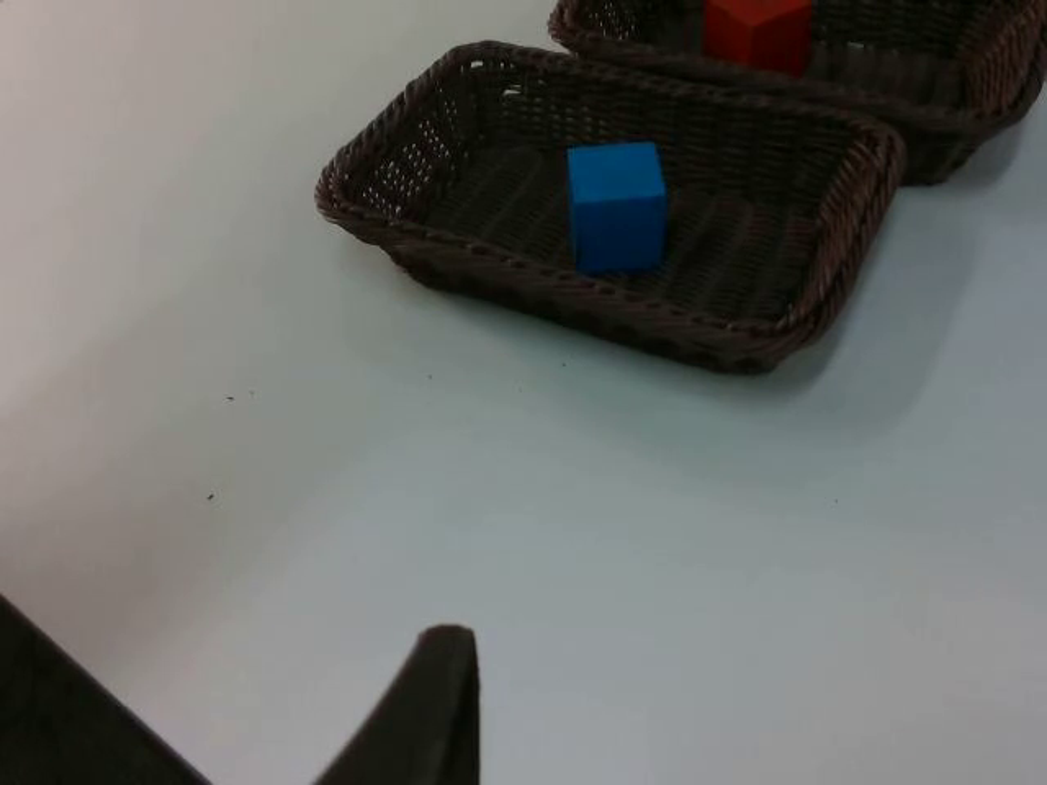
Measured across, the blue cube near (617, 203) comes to 5.1 cm.
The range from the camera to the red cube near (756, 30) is 61.9 cm.
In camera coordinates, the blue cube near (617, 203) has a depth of 52.7 cm.
